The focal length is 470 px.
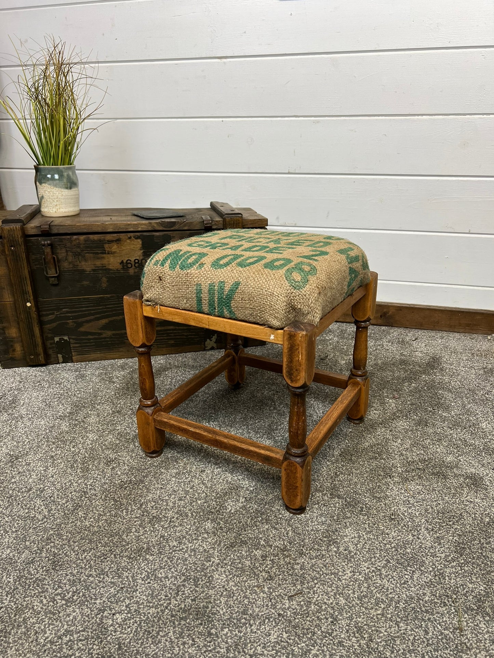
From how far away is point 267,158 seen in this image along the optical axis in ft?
5.31

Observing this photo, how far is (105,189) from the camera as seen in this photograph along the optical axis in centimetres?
174

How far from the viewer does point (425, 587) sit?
2.27 ft

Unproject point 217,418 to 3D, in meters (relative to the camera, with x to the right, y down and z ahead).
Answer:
(-0.07, 0.22, 1.13)

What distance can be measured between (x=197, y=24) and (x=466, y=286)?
126 centimetres

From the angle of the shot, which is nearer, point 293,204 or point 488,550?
point 488,550

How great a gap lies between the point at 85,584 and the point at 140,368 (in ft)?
1.28

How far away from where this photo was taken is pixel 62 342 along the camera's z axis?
4.63ft

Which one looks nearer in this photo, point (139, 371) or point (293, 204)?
point (139, 371)

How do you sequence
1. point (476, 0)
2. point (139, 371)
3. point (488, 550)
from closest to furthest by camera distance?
point (488, 550) → point (139, 371) → point (476, 0)

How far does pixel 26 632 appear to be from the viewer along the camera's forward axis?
641 mm

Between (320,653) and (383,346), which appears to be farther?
(383,346)

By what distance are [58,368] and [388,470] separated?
98cm

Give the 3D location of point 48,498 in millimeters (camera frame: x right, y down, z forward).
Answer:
(-376, 322, 884)

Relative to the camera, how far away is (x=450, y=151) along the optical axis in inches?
59.2

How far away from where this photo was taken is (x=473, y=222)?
1561 millimetres

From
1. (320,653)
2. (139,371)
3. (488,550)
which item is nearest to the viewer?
(320,653)

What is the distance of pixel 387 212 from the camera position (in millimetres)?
1613

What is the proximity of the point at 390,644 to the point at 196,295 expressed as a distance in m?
0.59

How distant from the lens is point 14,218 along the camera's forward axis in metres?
1.31

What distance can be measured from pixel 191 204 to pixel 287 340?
113cm

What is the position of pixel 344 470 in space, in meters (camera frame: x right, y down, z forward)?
(0.20, 0.29, 0.95)

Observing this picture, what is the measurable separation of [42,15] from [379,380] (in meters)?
1.63
